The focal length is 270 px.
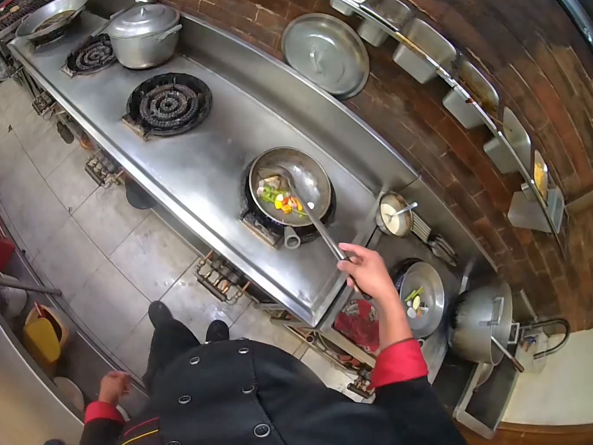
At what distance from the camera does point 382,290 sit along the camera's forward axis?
49.9 centimetres

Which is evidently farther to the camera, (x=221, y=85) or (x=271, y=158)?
(x=221, y=85)

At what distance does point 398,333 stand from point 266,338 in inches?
47.30

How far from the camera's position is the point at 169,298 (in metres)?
1.335

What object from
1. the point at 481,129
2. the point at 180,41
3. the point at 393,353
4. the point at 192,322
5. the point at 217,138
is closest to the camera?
the point at 393,353

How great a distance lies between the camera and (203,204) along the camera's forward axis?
32.11 inches

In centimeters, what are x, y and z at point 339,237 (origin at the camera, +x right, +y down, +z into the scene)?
(15.5, 5.3, 96.5)

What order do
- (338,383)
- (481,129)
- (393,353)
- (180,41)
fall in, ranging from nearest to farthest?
1. (393,353)
2. (481,129)
3. (180,41)
4. (338,383)

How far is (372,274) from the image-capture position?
0.518 m

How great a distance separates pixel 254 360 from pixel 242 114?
985 mm

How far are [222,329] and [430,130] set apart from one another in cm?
139.4

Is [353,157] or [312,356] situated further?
[312,356]

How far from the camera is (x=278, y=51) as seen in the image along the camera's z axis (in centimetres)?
87.1

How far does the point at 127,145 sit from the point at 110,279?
867mm

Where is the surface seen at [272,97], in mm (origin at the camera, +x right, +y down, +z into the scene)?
(-88, -532, 1057)

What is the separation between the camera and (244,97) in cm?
106.1

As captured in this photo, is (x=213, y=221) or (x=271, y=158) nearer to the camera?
(x=213, y=221)

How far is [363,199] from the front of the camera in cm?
105.1

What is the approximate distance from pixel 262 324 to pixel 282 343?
17.7cm

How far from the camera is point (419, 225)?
1039mm

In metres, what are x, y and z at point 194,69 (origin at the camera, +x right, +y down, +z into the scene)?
(-0.437, -0.706, 1.020)

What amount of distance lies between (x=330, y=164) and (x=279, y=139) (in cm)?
23.7

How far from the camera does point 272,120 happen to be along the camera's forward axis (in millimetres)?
1067
